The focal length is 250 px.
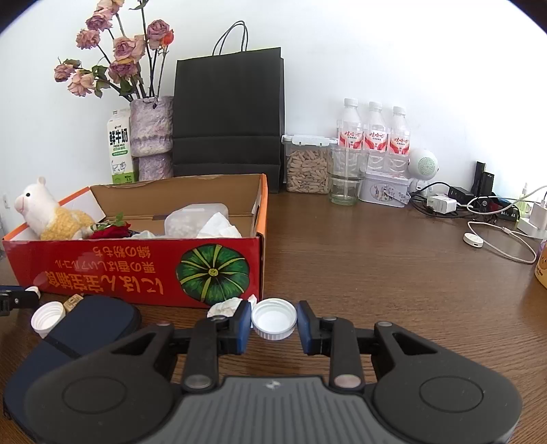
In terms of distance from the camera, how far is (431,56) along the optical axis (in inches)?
16.96

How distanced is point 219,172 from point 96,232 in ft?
1.096

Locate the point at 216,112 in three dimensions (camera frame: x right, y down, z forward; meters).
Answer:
(-0.126, -0.294, 0.493)

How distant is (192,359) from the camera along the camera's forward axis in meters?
0.066

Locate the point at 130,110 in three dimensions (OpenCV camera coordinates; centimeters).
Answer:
(-36.2, -34.3, 50.0)

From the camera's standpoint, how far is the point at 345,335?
82mm

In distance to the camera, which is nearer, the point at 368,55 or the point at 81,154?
the point at 368,55

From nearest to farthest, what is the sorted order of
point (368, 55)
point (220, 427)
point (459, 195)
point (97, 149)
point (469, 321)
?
point (220, 427) → point (469, 321) → point (368, 55) → point (459, 195) → point (97, 149)

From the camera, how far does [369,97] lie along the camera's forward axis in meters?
0.521

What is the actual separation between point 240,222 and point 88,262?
0.240 metres

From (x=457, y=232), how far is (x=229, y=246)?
1.412ft

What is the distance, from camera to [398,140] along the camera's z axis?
0.519 metres

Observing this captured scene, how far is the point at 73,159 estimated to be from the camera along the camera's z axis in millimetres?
690

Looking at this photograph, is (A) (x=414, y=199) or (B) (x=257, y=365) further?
(A) (x=414, y=199)

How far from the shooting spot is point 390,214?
45.3 cm

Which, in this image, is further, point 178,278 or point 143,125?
point 143,125

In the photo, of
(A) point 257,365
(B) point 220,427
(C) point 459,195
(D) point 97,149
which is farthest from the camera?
(D) point 97,149

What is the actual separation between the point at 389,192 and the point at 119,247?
49.6cm

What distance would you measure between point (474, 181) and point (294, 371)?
75.2 centimetres

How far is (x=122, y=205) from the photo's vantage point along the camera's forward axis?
0.395m

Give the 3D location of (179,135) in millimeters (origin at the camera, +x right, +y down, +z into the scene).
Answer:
(-218, -258, 520)

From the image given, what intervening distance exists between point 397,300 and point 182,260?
20.1cm

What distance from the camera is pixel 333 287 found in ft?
0.820
